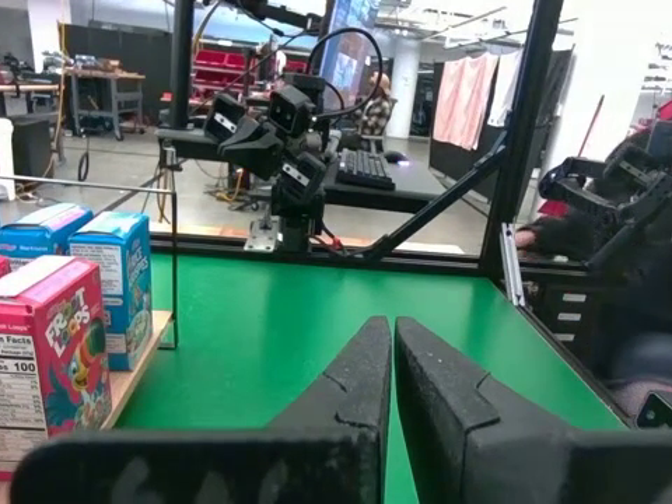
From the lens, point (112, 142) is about 5469 millimeters away.
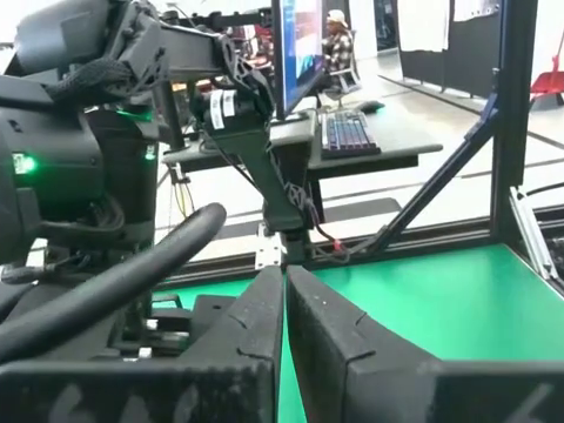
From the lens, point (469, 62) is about 4451 millimeters away.
